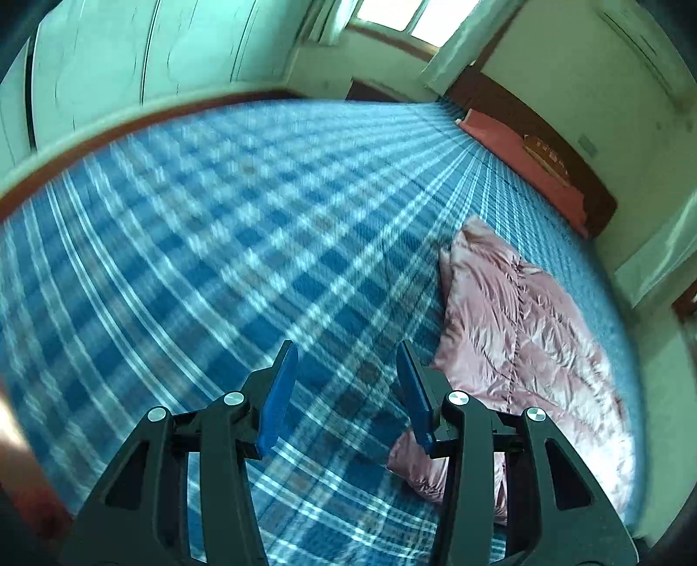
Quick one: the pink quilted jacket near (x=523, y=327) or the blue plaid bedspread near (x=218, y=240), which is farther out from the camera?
the pink quilted jacket
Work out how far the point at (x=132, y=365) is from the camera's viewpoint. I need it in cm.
11.4 centimetres
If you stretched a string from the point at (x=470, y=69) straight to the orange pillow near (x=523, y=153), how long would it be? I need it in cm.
80.5 centimetres
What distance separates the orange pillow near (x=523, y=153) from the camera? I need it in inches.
44.6 inches
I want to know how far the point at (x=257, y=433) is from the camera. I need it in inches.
2.5 inches
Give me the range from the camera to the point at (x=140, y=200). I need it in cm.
17.6 centimetres
